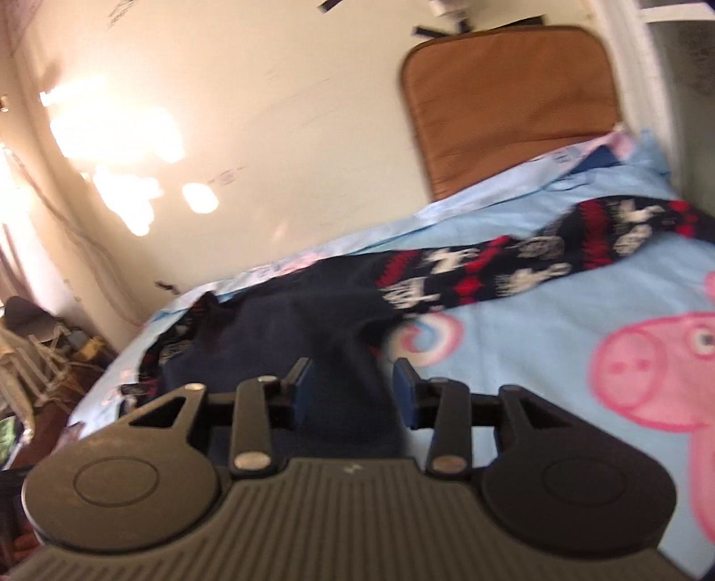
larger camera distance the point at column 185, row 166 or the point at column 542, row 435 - The point at column 185, row 166
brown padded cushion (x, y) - column 514, row 107
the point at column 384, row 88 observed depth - 17 in
